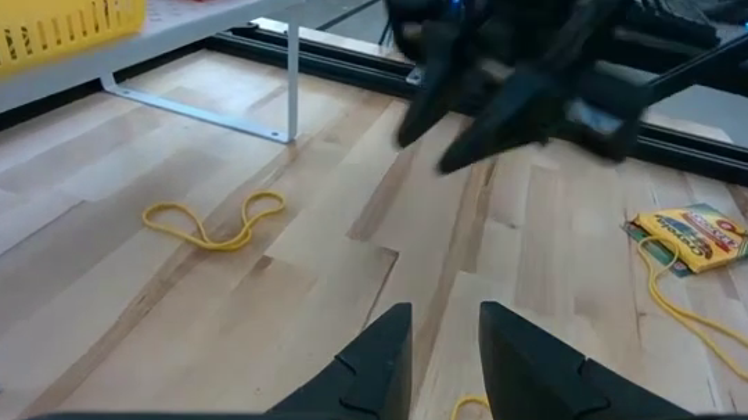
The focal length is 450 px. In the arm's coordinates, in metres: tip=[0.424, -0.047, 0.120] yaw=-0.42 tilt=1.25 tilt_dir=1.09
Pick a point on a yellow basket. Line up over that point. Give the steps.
Yellow basket: pixel (31, 25)
Where the gripper would land: below the picture
Gap right in the picture ~ -0.162 m
Gap up in the picture ~ 0.116 m
Picture right, in the arm's axes = (cos(yaw), sin(yaw)) = (cos(-0.42), sin(-0.42)) = (0.913, -0.408)
Picture up, in the arm's axes = (-sin(yaw), cos(yaw)) = (0.408, 0.913)
Move = gap right * picture right + gap up * picture up = -0.162 * (0.913, -0.408) + 0.116 * (0.408, 0.913) = (-0.101, 0.172) m
Target = tip + move = (0.424, -0.047) + (-0.101, 0.172) = (0.323, 0.125) m
Length of the move = sqrt((-0.101)**2 + 0.172**2) = 0.199 m
Lined up before the move (within 0.02 m)? 0.199 >= 0.02, so no
